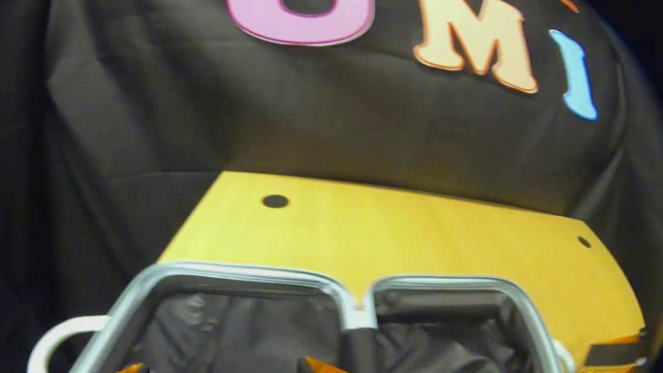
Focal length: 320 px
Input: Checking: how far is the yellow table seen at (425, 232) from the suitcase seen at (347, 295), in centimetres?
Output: 32.1
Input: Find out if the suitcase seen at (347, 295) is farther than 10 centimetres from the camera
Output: yes
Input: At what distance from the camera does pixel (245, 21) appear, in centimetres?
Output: 51.0
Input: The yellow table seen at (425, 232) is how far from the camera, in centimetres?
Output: 55.3
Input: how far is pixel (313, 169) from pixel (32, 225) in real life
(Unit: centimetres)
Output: 63.4
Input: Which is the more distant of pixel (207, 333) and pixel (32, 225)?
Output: pixel (32, 225)
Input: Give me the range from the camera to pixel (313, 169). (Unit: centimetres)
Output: 68.6
